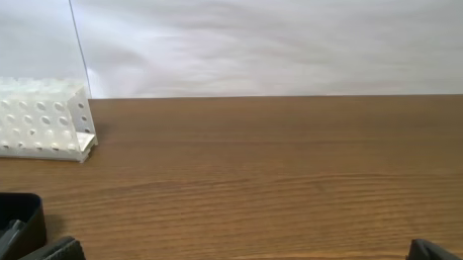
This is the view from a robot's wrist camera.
Measured along the approach axis, the fingertips are short of the white rack at x=21, y=117 by 31.7 centimetres.
The left/right displacement of the white rack at x=21, y=117 relative to the tool tip is 29.1 centimetres to the left.
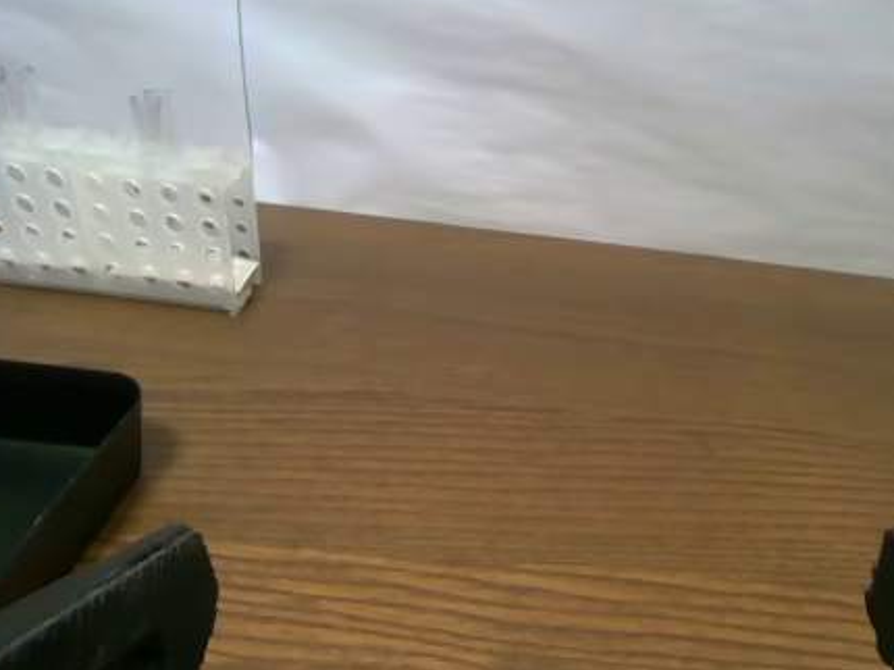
Measured along the approach axis, the fingertips are short of the black tray at x=9, y=435 by 19.2 centimetres.
The left/right displacement of the black tray at x=9, y=435 relative to the tool tip is 25.9 centimetres to the left.
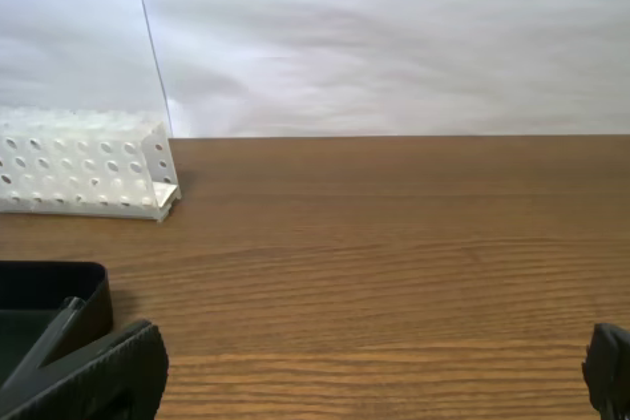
Measured along the approach axis, the fingertips are short of the white rack at x=64, y=162 by 30.7 centimetres.
The left/right displacement of the white rack at x=64, y=162 relative to the tool tip is 30.0 centimetres to the left.
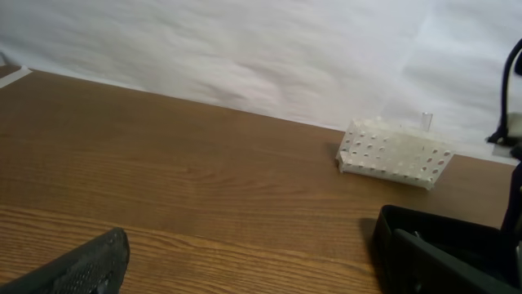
Measured along the approach axis, the fingertips are short of the white perforated plastic rack at x=390, y=152 by 35.3 centimetres.
The left/right displacement of the white perforated plastic rack at x=390, y=152 relative to the tool tip is 21.4 centimetres to the right.
